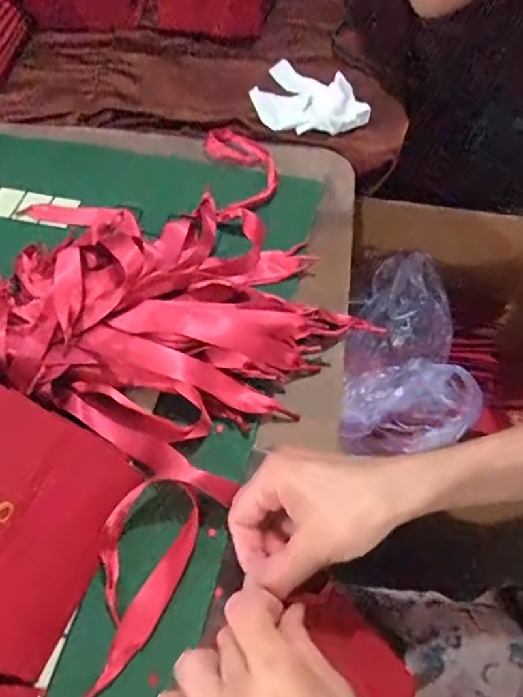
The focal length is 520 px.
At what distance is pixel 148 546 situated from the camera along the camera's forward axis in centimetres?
37.0

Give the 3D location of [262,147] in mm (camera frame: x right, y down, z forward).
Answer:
(1, -217, 560)

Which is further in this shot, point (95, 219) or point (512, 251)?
point (512, 251)

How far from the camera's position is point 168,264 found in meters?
0.453

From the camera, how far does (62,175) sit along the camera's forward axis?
0.550m

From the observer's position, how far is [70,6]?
2.249 feet

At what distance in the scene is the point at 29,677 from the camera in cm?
31.3

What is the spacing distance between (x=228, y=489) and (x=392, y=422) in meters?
0.351

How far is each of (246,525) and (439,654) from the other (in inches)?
7.96

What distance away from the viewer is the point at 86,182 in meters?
0.550

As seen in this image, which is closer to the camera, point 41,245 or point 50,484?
point 50,484

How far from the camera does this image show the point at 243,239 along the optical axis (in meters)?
0.505

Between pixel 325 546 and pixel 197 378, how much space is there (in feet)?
0.517

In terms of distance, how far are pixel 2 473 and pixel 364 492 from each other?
8.77 inches

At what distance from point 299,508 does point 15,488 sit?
17.7cm

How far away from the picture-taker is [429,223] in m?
0.679

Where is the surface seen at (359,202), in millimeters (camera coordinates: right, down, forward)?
(125, -185, 661)

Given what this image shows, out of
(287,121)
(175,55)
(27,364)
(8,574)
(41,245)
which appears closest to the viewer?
(8,574)

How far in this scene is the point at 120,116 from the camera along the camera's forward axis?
584 mm

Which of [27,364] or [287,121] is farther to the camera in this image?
[287,121]

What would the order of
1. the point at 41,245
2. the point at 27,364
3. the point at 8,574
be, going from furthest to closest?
the point at 41,245
the point at 27,364
the point at 8,574

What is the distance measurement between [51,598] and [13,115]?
547 mm

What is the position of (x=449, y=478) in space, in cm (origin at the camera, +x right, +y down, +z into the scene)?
(11.1, 7.7, 30.8)
